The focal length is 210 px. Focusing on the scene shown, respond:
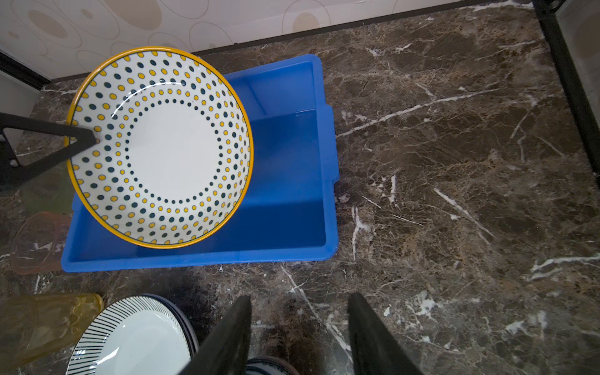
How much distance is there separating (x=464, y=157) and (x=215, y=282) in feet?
1.325

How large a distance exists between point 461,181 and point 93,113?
1.512 feet

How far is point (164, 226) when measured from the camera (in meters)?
0.255

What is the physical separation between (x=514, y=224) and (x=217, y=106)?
0.388 m

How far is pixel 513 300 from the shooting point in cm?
24.2

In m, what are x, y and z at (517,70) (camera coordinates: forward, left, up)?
(0.309, -0.321, 0.160)

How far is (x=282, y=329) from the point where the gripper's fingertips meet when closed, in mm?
236

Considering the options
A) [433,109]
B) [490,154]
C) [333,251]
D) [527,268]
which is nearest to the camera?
[333,251]

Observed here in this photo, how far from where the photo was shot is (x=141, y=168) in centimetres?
25.6

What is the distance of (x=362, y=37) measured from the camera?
38.6 cm

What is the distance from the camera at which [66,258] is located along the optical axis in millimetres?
276

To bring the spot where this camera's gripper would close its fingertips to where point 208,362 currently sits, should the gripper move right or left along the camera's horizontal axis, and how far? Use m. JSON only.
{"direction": "left", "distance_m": 0.025}

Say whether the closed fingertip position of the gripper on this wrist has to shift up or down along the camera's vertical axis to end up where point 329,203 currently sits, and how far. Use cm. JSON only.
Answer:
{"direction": "up", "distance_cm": 3.3}

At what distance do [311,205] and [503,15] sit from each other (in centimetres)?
42.0

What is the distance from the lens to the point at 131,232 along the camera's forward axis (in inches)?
9.56

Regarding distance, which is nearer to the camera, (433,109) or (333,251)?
(333,251)

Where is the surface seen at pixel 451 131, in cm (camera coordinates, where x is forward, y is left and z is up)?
(30.8, -22.1, 7.5)

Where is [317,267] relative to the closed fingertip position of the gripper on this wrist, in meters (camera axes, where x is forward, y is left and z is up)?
(0.203, -0.025, -0.059)

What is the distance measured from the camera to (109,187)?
0.816ft

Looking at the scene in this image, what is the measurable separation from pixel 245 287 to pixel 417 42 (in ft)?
1.535

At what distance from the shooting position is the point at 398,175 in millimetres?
307

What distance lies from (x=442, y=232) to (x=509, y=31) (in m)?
0.321

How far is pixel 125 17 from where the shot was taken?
44.2 centimetres

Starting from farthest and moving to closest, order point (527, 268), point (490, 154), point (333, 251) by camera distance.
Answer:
1. point (490, 154)
2. point (527, 268)
3. point (333, 251)

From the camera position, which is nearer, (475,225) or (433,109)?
(475,225)

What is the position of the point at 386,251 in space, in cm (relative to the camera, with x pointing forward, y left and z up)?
(28.4, -11.6, -8.3)

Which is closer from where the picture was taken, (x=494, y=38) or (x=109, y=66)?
(x=109, y=66)
